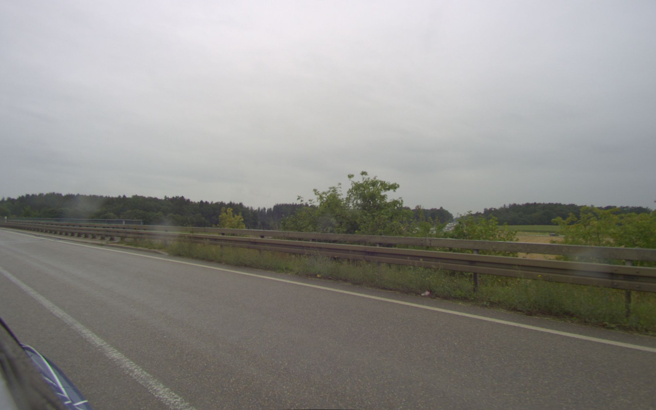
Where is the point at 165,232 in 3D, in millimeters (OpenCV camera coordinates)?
(-6324, 1115, 13694)

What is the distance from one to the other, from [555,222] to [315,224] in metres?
7.26

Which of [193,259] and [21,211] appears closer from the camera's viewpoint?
[193,259]

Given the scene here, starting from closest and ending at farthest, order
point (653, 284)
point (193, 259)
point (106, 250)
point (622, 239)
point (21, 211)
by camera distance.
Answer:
point (653, 284)
point (622, 239)
point (193, 259)
point (106, 250)
point (21, 211)

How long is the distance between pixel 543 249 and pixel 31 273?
36.5 ft

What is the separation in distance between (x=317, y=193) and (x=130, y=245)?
893 cm

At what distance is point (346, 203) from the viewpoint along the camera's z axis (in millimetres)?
12893

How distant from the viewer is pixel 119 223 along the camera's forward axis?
18992 mm

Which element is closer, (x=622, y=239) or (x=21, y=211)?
(x=622, y=239)

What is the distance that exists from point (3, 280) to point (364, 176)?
404 inches

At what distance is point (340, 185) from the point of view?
12.8m

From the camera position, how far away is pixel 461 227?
909 centimetres

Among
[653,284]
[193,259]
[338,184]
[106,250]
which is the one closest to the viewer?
[653,284]

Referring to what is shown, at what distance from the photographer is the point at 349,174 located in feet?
43.1

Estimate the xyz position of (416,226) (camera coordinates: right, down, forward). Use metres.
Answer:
(3.00, 0.69, 10.88)

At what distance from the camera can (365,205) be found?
12.9 meters

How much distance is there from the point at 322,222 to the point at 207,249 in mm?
4206

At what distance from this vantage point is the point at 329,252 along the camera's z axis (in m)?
7.76

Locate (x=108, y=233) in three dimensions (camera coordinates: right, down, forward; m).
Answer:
(-10.77, 1.45, 17.15)

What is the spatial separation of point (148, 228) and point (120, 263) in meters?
4.88

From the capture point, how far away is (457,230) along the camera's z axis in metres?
9.22

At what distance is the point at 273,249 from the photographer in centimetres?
900

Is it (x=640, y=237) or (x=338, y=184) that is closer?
(x=640, y=237)
